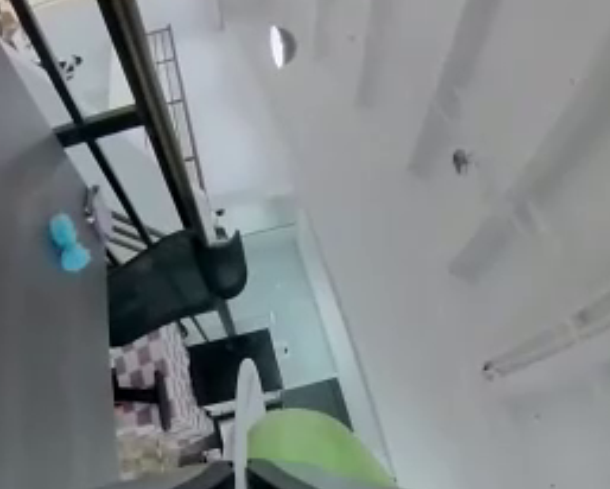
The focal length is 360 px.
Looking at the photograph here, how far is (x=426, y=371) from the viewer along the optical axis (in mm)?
3691

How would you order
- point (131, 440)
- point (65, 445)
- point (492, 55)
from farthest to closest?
point (492, 55)
point (131, 440)
point (65, 445)

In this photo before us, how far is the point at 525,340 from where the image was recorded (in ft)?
9.269

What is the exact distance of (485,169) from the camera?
3325 millimetres

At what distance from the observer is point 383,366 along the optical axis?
3676mm

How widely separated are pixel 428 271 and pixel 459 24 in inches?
100.20

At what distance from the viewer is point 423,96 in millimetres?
3869

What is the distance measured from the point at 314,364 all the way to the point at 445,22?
420.5cm

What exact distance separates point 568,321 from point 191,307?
2617 millimetres

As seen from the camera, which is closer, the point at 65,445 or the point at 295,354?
the point at 65,445

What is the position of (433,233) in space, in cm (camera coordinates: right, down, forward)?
(151.0, -13.9, 422.7)

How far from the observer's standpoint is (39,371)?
1.443 feet

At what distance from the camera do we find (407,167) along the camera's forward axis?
454.1 centimetres

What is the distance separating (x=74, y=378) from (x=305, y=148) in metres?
4.695

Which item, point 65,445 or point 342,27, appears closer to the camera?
point 65,445

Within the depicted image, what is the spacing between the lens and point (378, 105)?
181.53 inches

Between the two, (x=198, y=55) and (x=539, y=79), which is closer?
(x=539, y=79)

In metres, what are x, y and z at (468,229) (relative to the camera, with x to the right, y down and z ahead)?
(1.690, -0.178, 3.655)

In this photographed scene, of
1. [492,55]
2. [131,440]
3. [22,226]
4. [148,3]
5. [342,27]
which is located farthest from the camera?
[148,3]

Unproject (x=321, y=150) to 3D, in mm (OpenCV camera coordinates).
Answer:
(239, -1279, 4907)

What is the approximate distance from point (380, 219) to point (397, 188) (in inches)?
18.67

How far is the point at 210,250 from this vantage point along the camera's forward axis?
1204 millimetres

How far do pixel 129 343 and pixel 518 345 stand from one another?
10.138ft
